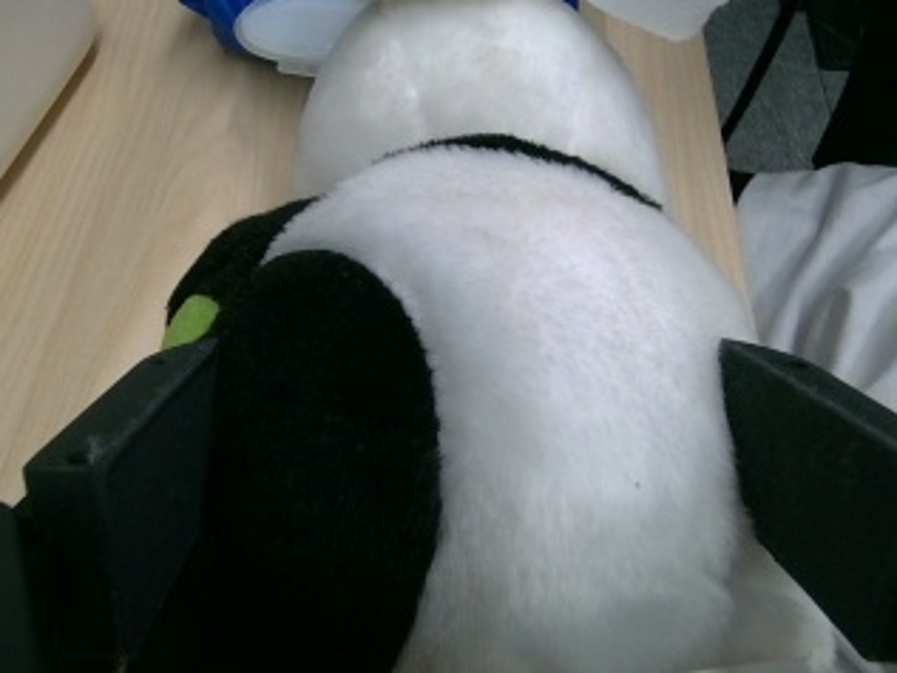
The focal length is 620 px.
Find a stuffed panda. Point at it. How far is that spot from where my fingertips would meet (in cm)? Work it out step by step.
Where the fingertips would meet: at (464, 373), depth: about 11.4 cm
Stuffed panda: at (475, 518), depth: about 7.9 cm
Forward = object depth - fingertip depth = 7.9 - 11.4 = -3.5 cm
Right of the fingertips: about -0.1 cm
Down from the fingertips: about 1.6 cm
Distance = sqrt(forward^2 + right^2 + down^2) = sqrt((-3.5)^2 + (-0.1)^2 + 1.6^2) = 3.8 cm
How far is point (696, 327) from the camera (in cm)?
9.2
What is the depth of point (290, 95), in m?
0.309
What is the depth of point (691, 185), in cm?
27.6
